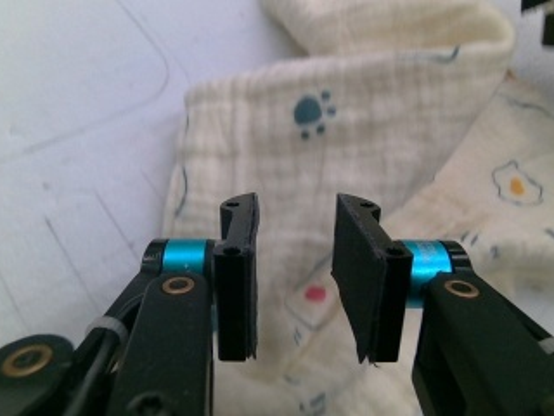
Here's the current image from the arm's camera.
What's nearer the camera in this picture, the point at (101,198) or the point at (367,32)?
1) the point at (101,198)
2) the point at (367,32)
Answer:
1
Does the cloth at (343,130) or the point at (516,134) sit farther from the camera?
1) the point at (516,134)
2) the cloth at (343,130)
Answer:
1
Need depth of the point at (262,127) from the camera. Round it.
Answer:
6 inches.
How far does the camera sit from the point at (312,356)?
1) 2 inches
2) 4 inches
3) 1 inch
4) 3 inches
Answer:
2
What distance is the point at (347,134) from the camera at?
1) 6 inches
2) 17 inches
3) 28 inches
4) 10 inches
Answer:
1
Depth of the point at (116,172) from the viewer?
1) 6 inches
2) 9 inches
3) 14 inches
Answer:
1
Estimate the real-world distance between the cloth at (343,130) and the point at (101,198).
1) 4 inches
2) 2 inches
Answer:
1
